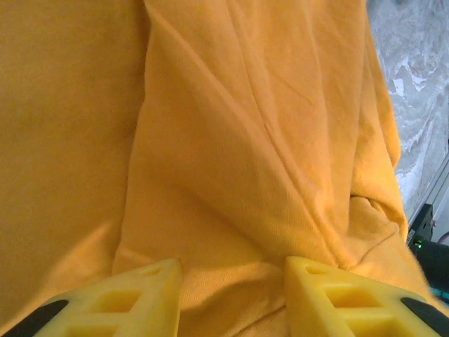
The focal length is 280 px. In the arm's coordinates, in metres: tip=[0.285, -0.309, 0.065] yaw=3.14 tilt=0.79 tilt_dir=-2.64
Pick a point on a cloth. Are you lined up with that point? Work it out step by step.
Cloth: pixel (264, 159)
Where the gripper would land if lowered vertically: (213, 262)
Error right in the picture ~ 0.013 m
Error up in the picture ~ 0.037 m
Picture right, in the arm's axes = (cos(yaw), sin(yaw)) = (cos(3.14), sin(3.14)) = (-1.000, 0.002)
Picture up, in the arm's axes = (-sin(yaw), cos(yaw)) = (-0.002, -1.000)
Move = error right * picture right + error up * picture up = 0.013 * (-1.000, 0.002) + 0.037 * (-0.002, -1.000) = (-0.013, -0.037) m
Target = tip + move = (0.285, -0.309) + (-0.013, -0.037) = (0.272, -0.346) m
Distance to move = sqrt((-0.013)**2 + (-0.037)**2) = 0.039 m
Lined up (within 0.02 m)? 0.039 >= 0.02, so no
